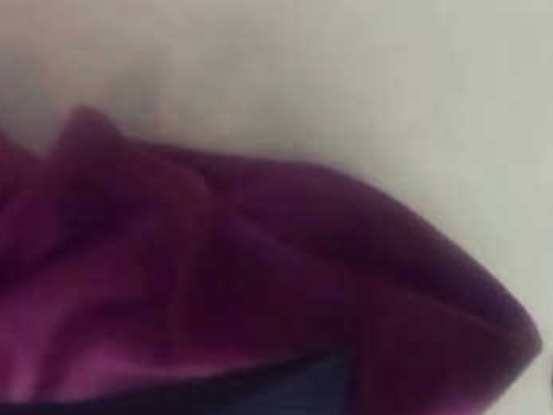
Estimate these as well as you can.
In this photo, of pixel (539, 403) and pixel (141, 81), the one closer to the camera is pixel (539, 403).
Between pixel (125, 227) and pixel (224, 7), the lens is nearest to pixel (125, 227).
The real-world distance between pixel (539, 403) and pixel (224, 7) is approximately 146 mm.
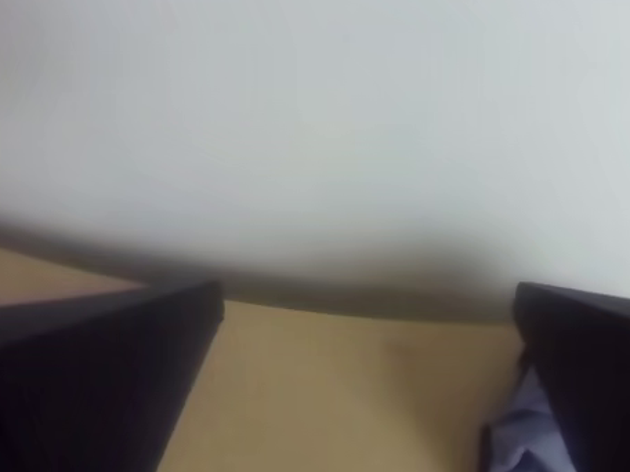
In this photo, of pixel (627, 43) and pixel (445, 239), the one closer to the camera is pixel (627, 43).
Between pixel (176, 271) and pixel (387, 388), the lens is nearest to pixel (387, 388).
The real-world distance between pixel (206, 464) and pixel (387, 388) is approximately 189 mm.
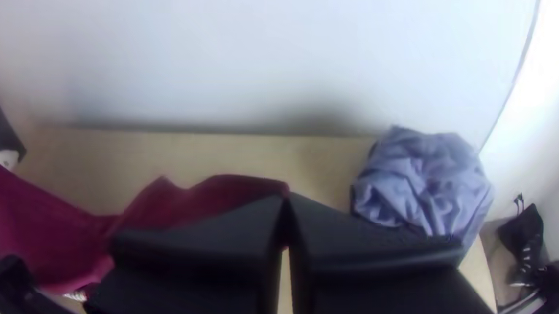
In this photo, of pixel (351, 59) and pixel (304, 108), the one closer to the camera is pixel (351, 59).
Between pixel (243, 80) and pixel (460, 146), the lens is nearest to pixel (460, 146).
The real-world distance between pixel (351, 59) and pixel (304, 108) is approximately 172 mm.
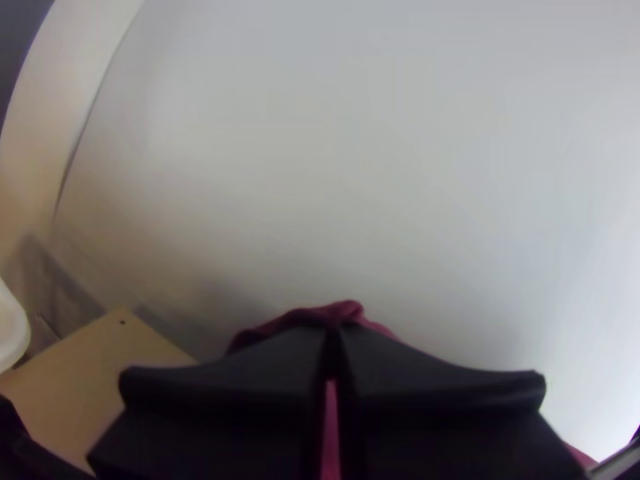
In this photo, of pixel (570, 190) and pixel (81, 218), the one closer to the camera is pixel (570, 190).
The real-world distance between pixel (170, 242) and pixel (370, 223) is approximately 307 mm.
